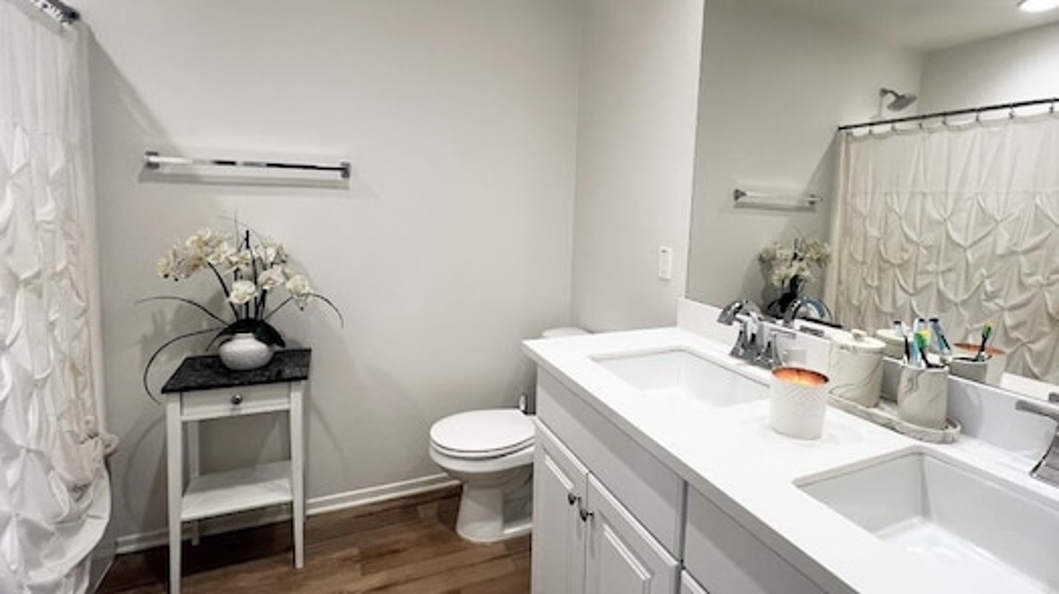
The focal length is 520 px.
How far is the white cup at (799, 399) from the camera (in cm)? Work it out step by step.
Endpoints: (800, 366), (800, 440)
Real size ≈ 14.1 cm
Size in the image = 440 − 366 = 74 px
Distance from the camera = focal length × real size / size in the image = 520 × 14.1 / 74 = 99.1 cm
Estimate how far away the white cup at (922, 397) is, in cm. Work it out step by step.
Endpoints: (922, 366), (922, 428)
Real size ≈ 12.0 cm
Size in the image = 428 − 366 = 62 px
Distance from the camera = focal length × real size / size in the image = 520 × 12.0 / 62 = 100.6 cm
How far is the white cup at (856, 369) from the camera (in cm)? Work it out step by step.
Endpoints: (857, 331), (857, 405)
Real size ≈ 16.3 cm
Size in the image = 405 − 331 = 74 px
Distance from the camera = focal length × real size / size in the image = 520 × 16.3 / 74 = 114.5 cm
